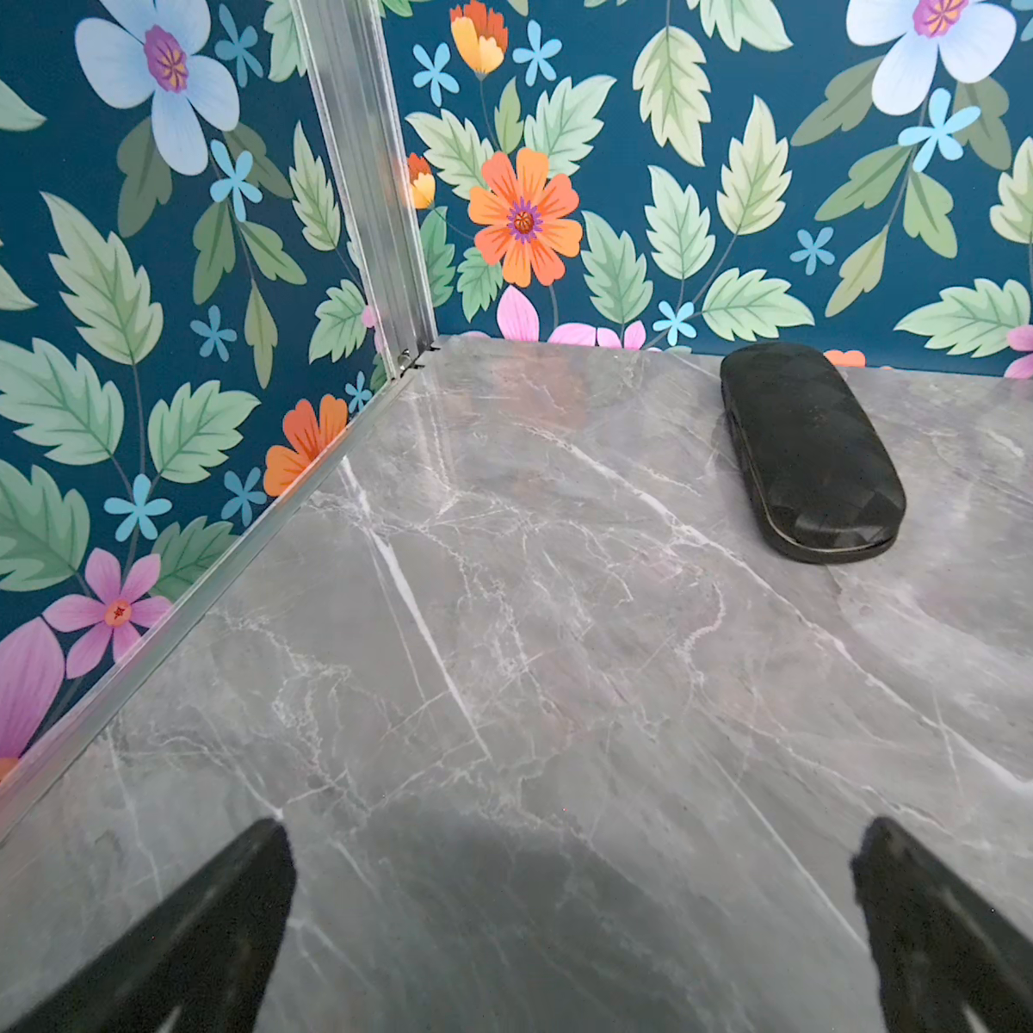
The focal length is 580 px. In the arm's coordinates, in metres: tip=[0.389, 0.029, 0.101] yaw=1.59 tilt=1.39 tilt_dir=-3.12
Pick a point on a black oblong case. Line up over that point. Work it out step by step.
Black oblong case: at (819, 475)
Going straight down, the gripper lands at: (594, 1028)
Error right in the image ≈ 0.107 m
Error up in the image ≈ 0.177 m
Image right, in the arm's axes = (cos(yaw), sin(yaw)) = (cos(1.59), sin(1.59)) = (-0.019, 1.000)
Image up, in the arm's axes = (-sin(yaw), cos(yaw)) = (-1.000, -0.019)
Move = error right × image right + error up × image up = 0.107 × (-0.019, 1.000) + 0.177 × (-1.000, -0.019) = (-0.179, 0.104) m
Goal = tip + move = (0.389, 0.029) + (-0.179, 0.104) = (0.210, 0.133) m
Distance to move = √((-0.179)² + 0.104²) = 0.207 m
Lined up to begin with (within 0.02 m)? 0.207 ≥ 0.02, so no
